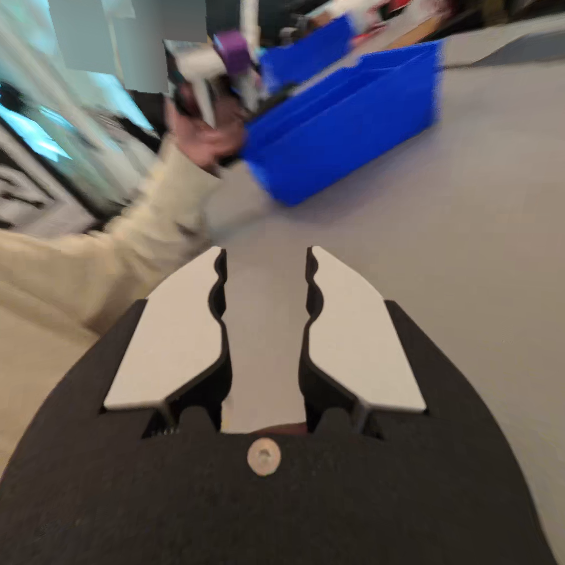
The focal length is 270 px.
Depth ordering question: point x=340, y=401 in front of the purple cube at pixel x=233, y=48 relative to the camera?
[a] Yes
[b] No
=> [a] Yes
Depth ordering question: point x=240, y=402 in front of point x=289, y=189 relative to the camera?
[a] Yes
[b] No
=> [a] Yes
Depth ordering question: point x=266, y=33 in front of point x=514, y=228 relative to the camera?
[a] No
[b] Yes
=> [a] No
Depth ordering question: point x=66, y=240 in front of point x=210, y=324 relative to the camera?
[a] No
[b] Yes
=> [a] No
Distance from point x=289, y=189 to the purple cube at pixel x=233, y=48?
[a] 15 inches
[b] 8 inches
[c] 4 inches
=> [b] 8 inches
